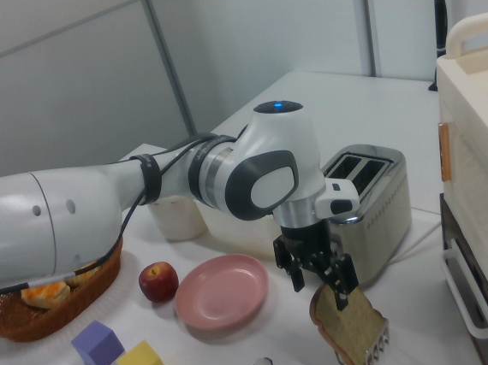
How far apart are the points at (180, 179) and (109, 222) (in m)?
0.195
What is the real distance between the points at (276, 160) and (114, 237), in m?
0.225
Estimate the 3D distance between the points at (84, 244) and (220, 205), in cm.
19.8
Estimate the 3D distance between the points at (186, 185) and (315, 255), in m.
0.229
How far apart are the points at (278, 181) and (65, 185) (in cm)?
26.2
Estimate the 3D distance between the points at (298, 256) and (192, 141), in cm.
25.0
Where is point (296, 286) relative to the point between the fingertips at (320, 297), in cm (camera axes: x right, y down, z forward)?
-3.9, -1.3, 1.9
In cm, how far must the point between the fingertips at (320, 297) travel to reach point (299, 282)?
4.5
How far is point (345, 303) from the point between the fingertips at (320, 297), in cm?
5.8
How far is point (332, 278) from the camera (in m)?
0.806
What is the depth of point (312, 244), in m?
0.774
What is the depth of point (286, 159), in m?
0.679
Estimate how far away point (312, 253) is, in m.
0.780
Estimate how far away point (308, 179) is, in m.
0.727
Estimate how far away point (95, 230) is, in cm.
52.3
